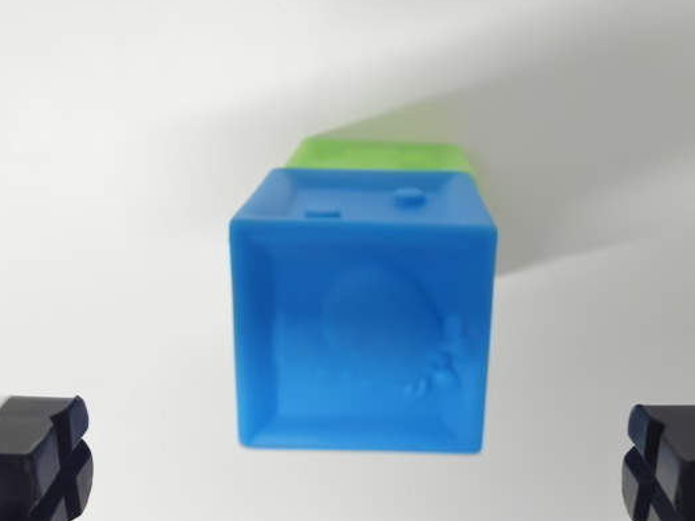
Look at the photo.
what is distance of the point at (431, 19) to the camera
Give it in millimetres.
218 mm

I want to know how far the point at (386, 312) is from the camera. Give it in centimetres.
14.0 cm

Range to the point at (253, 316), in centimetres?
14.1 cm

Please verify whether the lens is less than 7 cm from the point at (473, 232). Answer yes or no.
no

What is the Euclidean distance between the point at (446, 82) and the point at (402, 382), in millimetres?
118 mm

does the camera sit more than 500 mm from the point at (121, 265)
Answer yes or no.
no

